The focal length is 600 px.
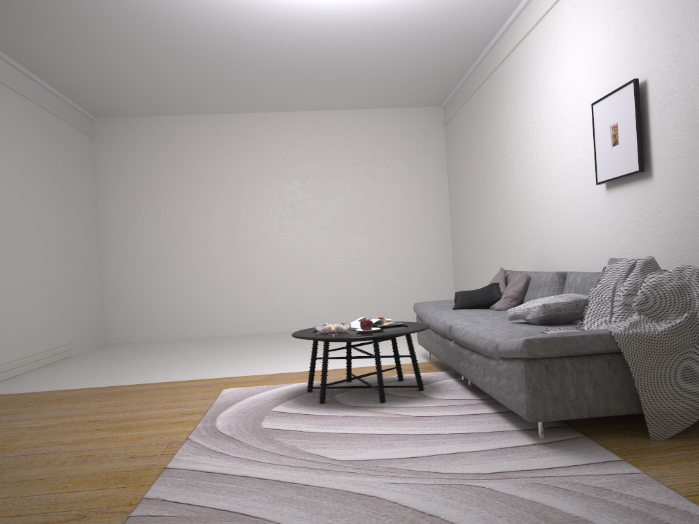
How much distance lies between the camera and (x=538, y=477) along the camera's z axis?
234 centimetres

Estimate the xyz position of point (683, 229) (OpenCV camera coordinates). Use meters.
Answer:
(1.75, -0.19, 3.41)

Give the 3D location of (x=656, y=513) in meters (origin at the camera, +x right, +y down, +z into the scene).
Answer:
(0.92, 0.81, 1.96)

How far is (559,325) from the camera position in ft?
11.8

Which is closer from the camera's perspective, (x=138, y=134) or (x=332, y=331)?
(x=332, y=331)

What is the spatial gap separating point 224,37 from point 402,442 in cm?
463

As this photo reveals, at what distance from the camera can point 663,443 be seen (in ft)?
8.86

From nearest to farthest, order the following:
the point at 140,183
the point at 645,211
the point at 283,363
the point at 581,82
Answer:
the point at 645,211
the point at 581,82
the point at 283,363
the point at 140,183

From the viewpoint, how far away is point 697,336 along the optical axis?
110 inches

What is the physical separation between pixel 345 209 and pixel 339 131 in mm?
1154

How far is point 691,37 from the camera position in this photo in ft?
10.6

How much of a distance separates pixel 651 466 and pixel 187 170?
25.1 feet

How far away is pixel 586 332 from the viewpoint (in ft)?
9.18

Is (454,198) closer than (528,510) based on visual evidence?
No

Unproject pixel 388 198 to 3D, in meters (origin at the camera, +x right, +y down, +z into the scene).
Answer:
(0.22, -0.96, 9.00)

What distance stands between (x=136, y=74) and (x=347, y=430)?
5420 mm

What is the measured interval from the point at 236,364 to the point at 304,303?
2.98 m

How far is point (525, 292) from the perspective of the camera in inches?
193

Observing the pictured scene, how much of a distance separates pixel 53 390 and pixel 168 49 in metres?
3.49

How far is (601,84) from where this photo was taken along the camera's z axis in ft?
13.9

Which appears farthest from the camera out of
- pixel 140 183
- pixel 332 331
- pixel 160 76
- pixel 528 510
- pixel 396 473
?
pixel 140 183

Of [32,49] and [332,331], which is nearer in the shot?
[332,331]

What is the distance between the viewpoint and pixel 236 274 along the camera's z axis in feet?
28.8
